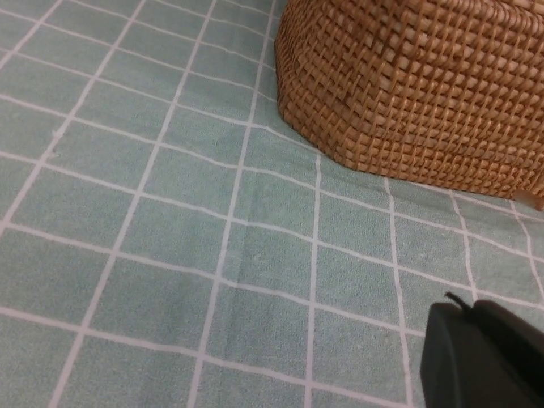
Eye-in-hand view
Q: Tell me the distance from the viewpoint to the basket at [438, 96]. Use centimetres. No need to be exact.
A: 29 centimetres.
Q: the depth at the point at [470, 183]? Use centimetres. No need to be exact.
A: 34 centimetres.
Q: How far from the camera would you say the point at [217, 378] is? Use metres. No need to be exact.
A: 0.21 metres.
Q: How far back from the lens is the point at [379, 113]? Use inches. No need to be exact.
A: 12 inches.
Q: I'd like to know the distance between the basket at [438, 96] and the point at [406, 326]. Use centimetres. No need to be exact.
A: 13 centimetres.
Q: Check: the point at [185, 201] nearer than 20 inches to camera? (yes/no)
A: Yes.
